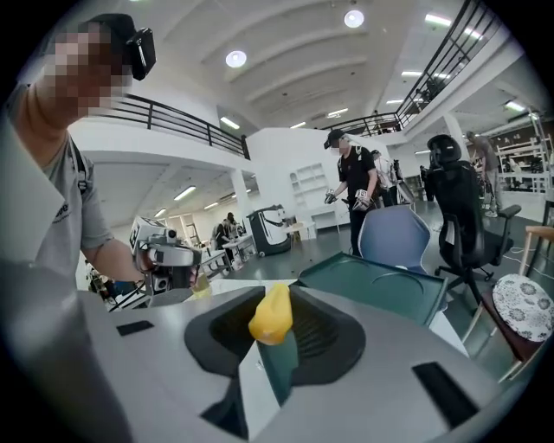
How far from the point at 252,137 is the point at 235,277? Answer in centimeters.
Looks like 406.5 centimeters.
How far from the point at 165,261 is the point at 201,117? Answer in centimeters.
Looks like 412.6 centimeters.
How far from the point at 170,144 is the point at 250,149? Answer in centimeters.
Looks like 264.5 centimeters.
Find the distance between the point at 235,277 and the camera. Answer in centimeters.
Roughly 221.7 centimeters.
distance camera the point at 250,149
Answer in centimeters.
The point at 250,149 sits about 387.0 centimeters away.
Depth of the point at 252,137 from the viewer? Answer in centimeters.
Estimated at 375.6 centimeters.
